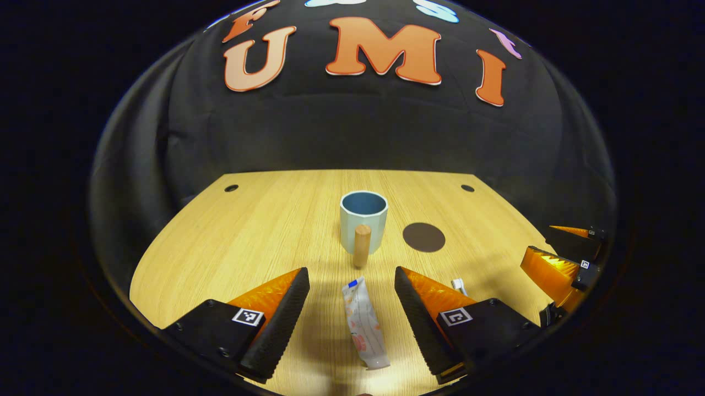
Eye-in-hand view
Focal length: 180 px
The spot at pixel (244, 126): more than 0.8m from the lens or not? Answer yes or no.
No
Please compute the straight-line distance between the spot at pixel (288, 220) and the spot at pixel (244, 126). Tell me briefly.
Close to 0.442m.
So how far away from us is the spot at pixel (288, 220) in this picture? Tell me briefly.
Roughly 0.347m from the viewpoint.
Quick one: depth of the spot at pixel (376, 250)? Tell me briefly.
Estimated at 0.279m.
